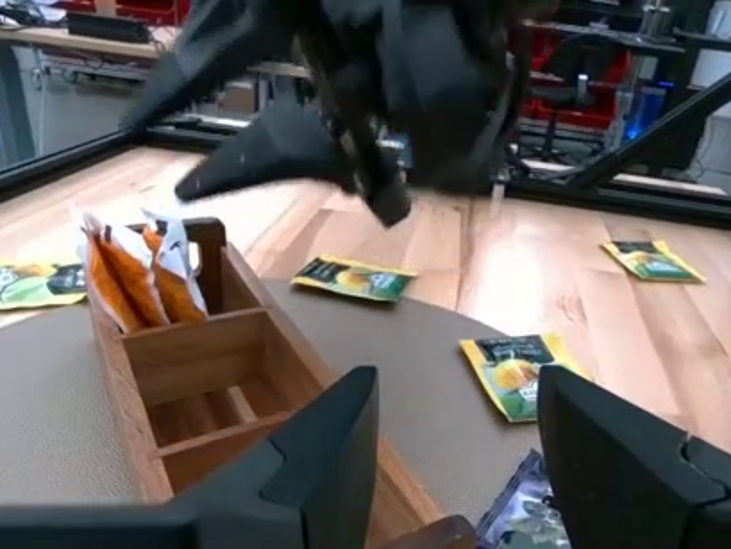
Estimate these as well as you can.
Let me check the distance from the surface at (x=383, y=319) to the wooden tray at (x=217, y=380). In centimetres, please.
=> 13
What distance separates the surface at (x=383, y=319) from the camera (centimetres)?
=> 37
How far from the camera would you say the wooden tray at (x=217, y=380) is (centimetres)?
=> 27
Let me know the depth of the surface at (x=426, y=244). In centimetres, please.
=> 50
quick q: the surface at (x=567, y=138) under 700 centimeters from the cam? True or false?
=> True.
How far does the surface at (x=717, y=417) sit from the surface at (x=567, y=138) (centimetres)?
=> 344
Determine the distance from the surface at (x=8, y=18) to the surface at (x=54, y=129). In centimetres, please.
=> 128
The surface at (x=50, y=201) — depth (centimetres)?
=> 52
